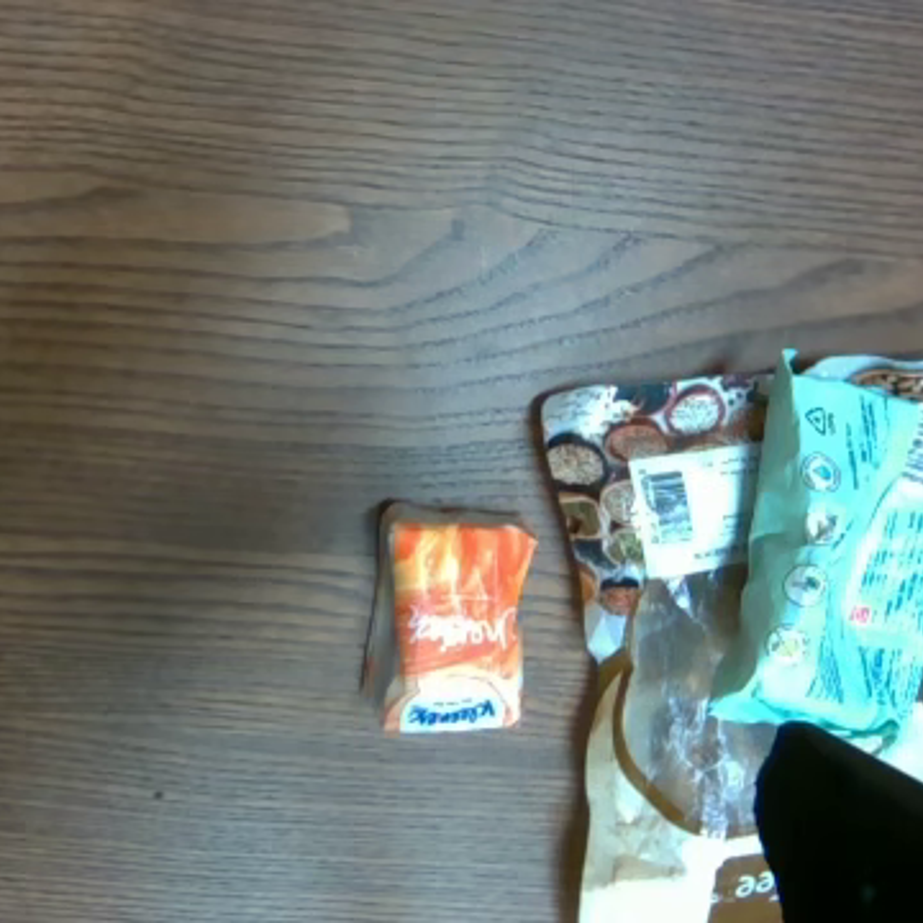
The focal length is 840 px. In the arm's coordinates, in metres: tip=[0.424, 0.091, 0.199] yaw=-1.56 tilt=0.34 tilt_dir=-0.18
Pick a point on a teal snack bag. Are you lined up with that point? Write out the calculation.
Teal snack bag: at (870, 426)
Spot straight below the gripper: (316, 488)
Error right in the picture ≈ 0.175 m
Error up in the picture ≈ 0.025 m
Picture right, in the arm's axes = (cos(yaw), sin(yaw)) = (cos(-1.56), sin(-1.56)) = (0.011, -1.000)
Picture up, in the arm's axes = (-sin(yaw), cos(yaw)) = (1.000, 0.011)
Move = error right * picture right + error up * picture up = 0.175 * (0.011, -1.000) + 0.025 * (1.000, 0.011) = (0.027, -0.175) m
New position = tip + move = (0.424, 0.091) + (0.027, -0.175) = (0.451, -0.084) m
Distance to move = sqrt(0.027^2 + (-0.175)^2) = 0.177 m
Lined up (within 0.02 m)? 0.177 >= 0.02, so no
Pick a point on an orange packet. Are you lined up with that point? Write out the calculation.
Orange packet: at (442, 649)
Spot straight below the gripper: (316, 488)
Error right in the picture ≈ 0.041 m
Error up in the picture ≈ -0.049 m
Picture right, in the arm's axes = (cos(yaw), sin(yaw)) = (cos(-1.56), sin(-1.56)) = (0.011, -1.000)
Picture up, in the arm's axes = (-sin(yaw), cos(yaw)) = (1.000, 0.011)
Move = error right * picture right + error up * picture up = 0.041 * (0.011, -1.000) + (-0.049) * (1.000, 0.011) = (-0.049, -0.042) m
New position = tip + move = (0.424, 0.091) + (-0.049, -0.042) = (0.375, 0.049) m
Distance to move = sqrt((-0.049)^2 + (-0.042)^2) = 0.065 m
Lined up (within 0.02 m)? 0.065 >= 0.02, so no
